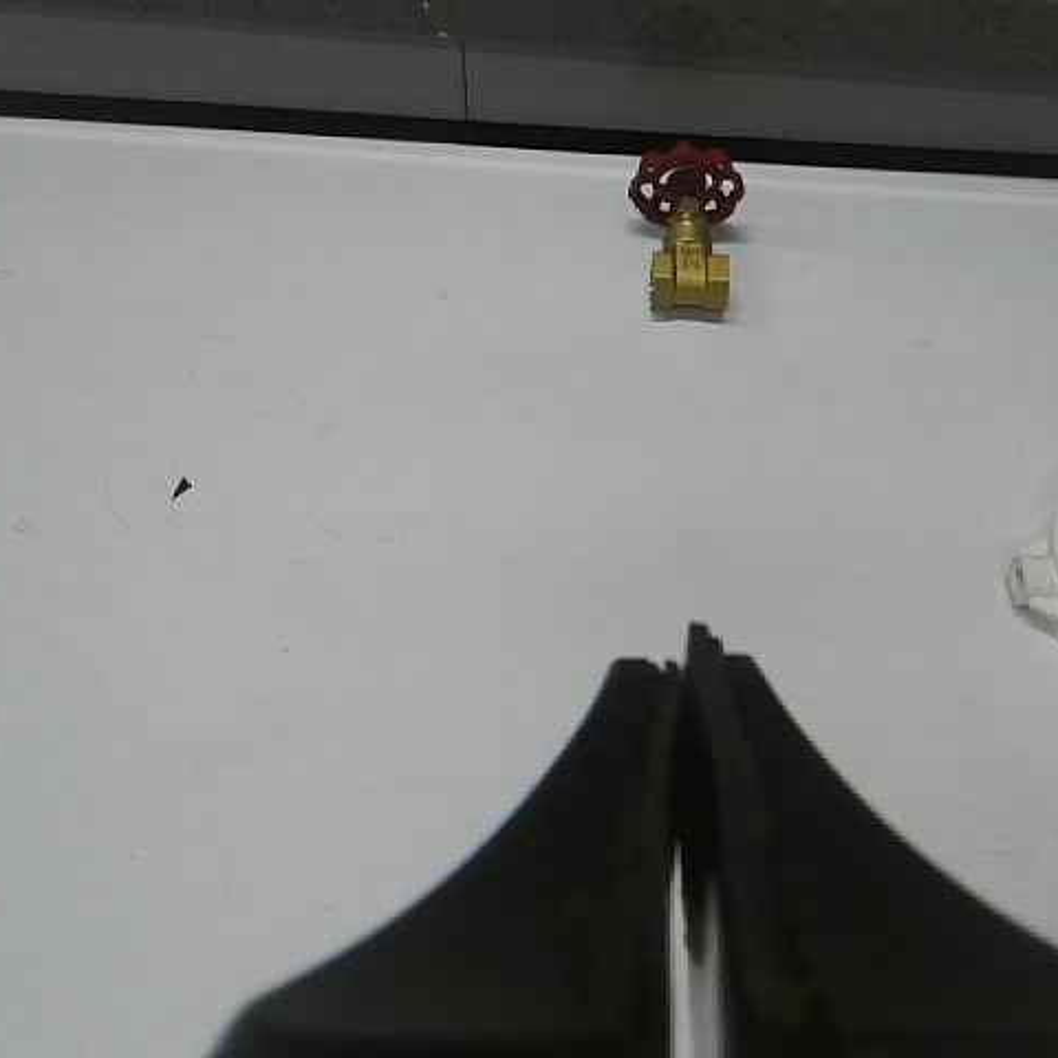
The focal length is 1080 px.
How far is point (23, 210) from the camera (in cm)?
48.6
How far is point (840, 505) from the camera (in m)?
0.42
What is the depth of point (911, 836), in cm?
33.4
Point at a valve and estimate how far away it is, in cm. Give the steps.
Position in the image: (684, 188)
Edge pixels: (678, 304), (689, 144)
Size in pixels = sqrt((689 - 678)**2 + (304 - 144)**2) = 160 px
Actual size ~ 7.4 cm
Distance from the camera = focal length * actual size / size in pixels = 1080 * 7.4 / 160 = 50.0 cm
